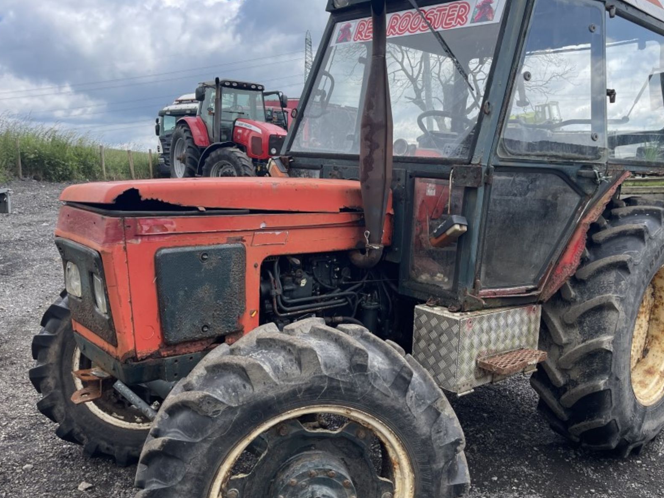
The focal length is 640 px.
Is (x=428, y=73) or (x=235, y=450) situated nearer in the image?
(x=235, y=450)

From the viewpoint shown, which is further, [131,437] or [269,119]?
[269,119]

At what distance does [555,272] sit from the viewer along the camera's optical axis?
10.5ft

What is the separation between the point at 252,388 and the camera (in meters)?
2.19

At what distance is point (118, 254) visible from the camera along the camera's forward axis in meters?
2.40

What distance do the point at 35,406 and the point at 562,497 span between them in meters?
3.29

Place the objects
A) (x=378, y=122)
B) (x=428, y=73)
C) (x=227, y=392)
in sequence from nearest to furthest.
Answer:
(x=227, y=392) < (x=378, y=122) < (x=428, y=73)

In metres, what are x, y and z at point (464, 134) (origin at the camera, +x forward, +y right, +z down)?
(2.90, 0.61, -0.52)

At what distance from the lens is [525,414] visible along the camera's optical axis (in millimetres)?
4061

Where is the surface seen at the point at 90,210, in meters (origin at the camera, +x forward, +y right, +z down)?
(2.60, -0.97, -0.16)

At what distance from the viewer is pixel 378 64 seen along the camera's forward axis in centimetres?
248

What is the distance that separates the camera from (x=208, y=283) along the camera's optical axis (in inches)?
101

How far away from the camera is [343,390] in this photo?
2268 mm

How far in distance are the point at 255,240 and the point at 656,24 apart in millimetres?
2844

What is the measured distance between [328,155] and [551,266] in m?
1.33

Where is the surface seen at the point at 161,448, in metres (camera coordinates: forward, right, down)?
(2.12, -0.55, 0.65)

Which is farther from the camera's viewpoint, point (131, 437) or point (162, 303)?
point (131, 437)

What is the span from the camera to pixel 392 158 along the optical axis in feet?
9.63

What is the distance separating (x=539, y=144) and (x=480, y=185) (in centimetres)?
46

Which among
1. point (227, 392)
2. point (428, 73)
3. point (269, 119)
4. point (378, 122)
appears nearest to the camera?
point (227, 392)

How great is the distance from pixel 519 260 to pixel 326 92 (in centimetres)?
146

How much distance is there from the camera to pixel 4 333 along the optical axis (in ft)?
19.5

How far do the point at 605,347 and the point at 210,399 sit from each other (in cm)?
195
